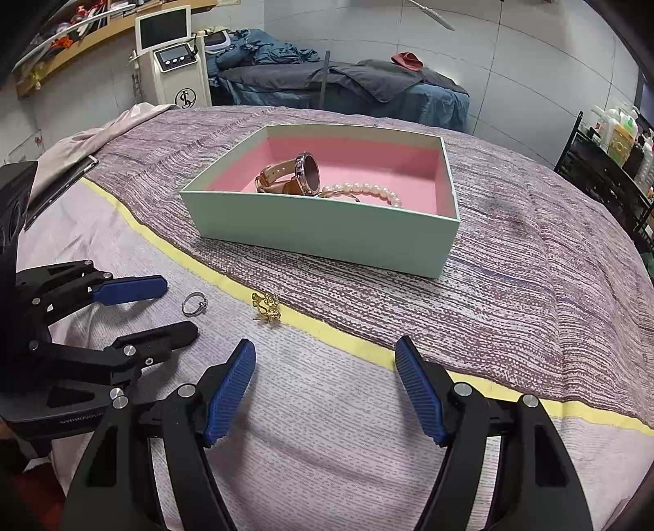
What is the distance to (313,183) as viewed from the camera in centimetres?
21.5

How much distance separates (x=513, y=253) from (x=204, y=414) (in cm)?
22.6

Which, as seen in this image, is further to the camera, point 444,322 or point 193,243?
point 193,243

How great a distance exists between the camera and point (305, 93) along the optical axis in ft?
2.704

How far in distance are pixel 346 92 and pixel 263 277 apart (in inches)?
32.11

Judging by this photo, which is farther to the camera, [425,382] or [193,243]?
[193,243]

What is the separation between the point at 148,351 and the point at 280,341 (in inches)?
2.93

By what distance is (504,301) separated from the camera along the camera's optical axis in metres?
0.139

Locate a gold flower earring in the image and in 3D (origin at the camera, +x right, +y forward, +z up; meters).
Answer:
[267, 307], at (-0.035, 0.146, -0.019)

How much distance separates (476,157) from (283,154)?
25.8 centimetres

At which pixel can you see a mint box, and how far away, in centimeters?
[318, 233], 15.5 centimeters

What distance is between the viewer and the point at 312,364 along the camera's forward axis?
4.87 inches

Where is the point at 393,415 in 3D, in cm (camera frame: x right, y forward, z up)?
(3.2, 10.2, -6.6)

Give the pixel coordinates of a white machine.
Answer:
(175, 56)

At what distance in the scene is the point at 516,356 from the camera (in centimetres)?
11.1

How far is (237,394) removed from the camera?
8.8 centimetres

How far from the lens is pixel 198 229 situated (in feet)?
0.631

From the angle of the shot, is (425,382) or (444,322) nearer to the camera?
(425,382)

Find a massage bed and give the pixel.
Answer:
(345, 93)

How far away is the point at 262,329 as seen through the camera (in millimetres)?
139

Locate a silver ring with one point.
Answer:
[193, 304]

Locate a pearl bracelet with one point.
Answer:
(363, 191)

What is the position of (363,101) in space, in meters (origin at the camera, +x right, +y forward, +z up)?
(0.122, 0.682, 0.579)
